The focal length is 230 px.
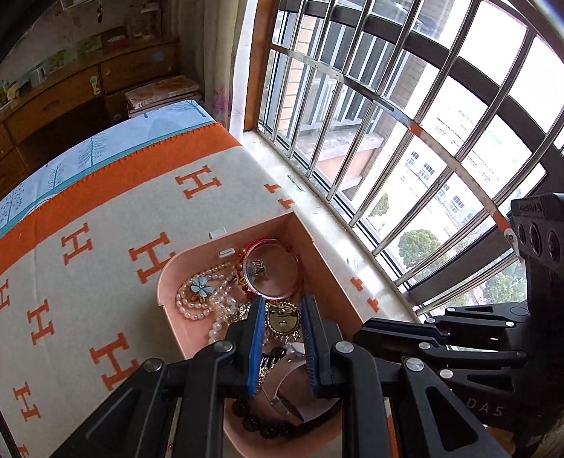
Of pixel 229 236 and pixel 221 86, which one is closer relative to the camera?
pixel 229 236

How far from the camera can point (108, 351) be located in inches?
5.66

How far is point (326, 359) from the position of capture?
0.232 ft

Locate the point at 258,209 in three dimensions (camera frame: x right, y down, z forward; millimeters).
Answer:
(-26, -22, 260)

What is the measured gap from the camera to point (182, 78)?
0.693 metres

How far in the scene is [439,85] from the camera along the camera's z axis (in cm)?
31.2

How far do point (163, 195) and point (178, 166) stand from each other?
0.053m

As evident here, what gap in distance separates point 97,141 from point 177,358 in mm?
386

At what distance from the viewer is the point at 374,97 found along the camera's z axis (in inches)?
17.68

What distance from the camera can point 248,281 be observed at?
19.1 centimetres

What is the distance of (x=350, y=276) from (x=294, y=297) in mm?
67

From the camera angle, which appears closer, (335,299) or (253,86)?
(335,299)

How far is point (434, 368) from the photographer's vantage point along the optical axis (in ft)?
0.272

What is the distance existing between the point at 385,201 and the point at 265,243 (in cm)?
47.2

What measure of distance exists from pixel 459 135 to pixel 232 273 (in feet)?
1.554

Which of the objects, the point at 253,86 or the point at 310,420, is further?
the point at 253,86

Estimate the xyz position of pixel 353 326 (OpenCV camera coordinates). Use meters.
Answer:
(0.058, 0.078, 0.169)

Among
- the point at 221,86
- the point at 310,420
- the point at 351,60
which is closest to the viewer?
the point at 310,420

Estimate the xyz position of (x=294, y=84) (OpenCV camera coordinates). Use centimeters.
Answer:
(4.7, -51.7, 70.9)

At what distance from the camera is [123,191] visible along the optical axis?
24.3cm

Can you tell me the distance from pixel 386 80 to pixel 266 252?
47.9 centimetres

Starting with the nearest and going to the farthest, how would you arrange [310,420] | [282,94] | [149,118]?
[310,420] < [149,118] < [282,94]

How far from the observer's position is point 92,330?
149 mm
